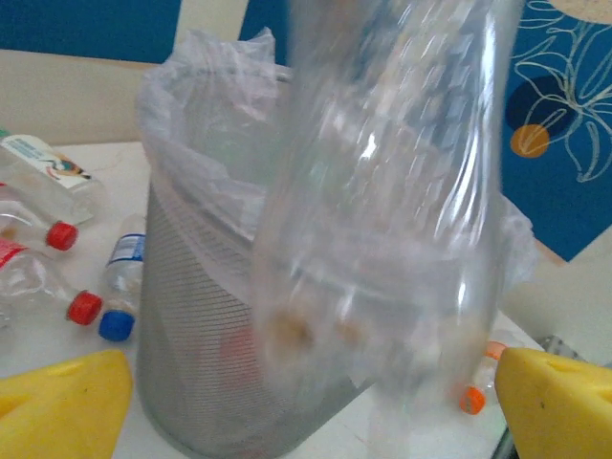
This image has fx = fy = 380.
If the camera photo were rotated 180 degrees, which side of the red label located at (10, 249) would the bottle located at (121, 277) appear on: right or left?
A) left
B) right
A)

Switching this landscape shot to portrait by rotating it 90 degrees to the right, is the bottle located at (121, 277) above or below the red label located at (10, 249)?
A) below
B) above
A)

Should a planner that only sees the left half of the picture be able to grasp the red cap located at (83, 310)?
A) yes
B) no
A)

